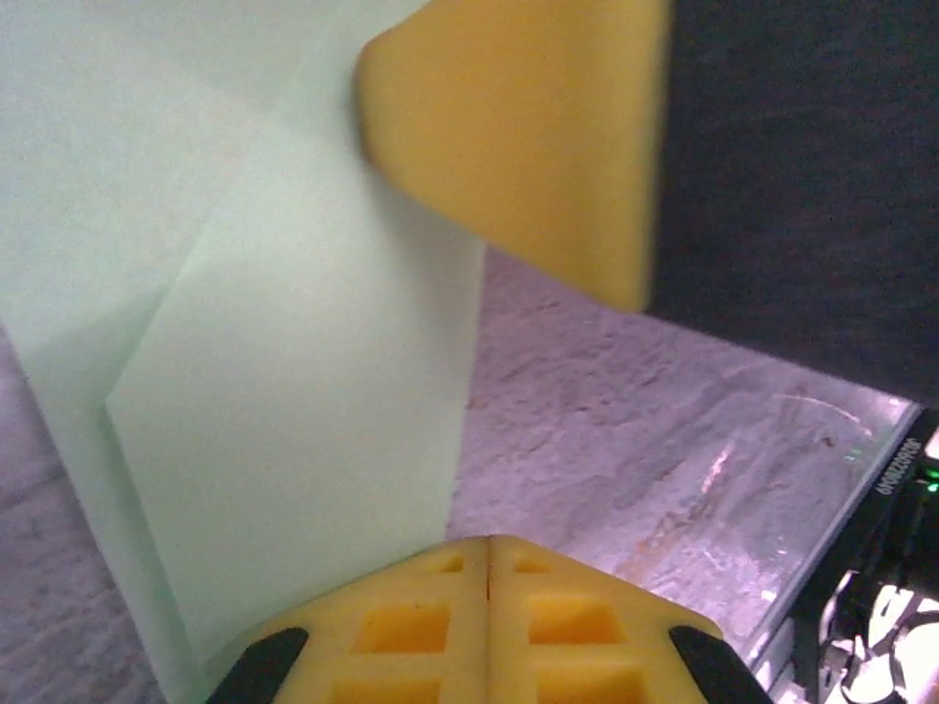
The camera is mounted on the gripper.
> Where does the paper at pixel (x=285, y=404) sit, left or right, with respect to the gripper?
The lateral correction needed for the paper at pixel (x=285, y=404) is to the left.
> depth from camera for the paper at pixel (x=285, y=404)
The distance between the lens and the paper at pixel (x=285, y=404) is 7.3 centimeters.
